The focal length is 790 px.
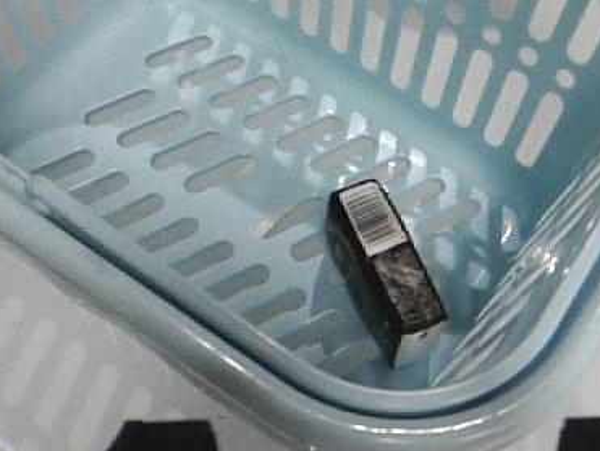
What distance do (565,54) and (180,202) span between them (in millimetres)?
197

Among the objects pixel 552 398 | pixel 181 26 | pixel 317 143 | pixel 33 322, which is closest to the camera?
pixel 552 398

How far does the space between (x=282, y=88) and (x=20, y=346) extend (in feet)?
0.61

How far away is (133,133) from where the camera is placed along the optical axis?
426 millimetres

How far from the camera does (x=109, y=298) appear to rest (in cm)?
19.6

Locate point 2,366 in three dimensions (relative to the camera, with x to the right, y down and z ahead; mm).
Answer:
(-136, 65, 379)

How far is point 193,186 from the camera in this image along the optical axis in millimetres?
412

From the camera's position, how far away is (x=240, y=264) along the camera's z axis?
0.39 metres

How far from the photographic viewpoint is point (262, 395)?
0.605 feet

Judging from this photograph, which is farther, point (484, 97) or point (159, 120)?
point (159, 120)

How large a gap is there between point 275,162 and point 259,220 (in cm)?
3.5

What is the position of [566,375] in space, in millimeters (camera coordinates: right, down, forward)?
(64, 36, 185)

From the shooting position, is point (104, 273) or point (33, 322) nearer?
point (104, 273)

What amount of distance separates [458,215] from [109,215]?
0.575 feet

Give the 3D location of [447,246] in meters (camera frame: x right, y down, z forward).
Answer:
(0.074, 0.011, 0.397)

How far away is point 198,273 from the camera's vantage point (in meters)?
0.39

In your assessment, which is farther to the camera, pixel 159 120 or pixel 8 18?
pixel 159 120

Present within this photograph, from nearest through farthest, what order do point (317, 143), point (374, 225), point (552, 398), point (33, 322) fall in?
point (552, 398) < point (374, 225) < point (33, 322) < point (317, 143)

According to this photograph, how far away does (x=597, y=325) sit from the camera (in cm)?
19.1

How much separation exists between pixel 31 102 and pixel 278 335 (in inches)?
7.04

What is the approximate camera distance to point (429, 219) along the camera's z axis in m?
0.41

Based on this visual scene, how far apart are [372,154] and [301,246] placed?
66 mm

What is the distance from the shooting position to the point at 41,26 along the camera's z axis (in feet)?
1.36
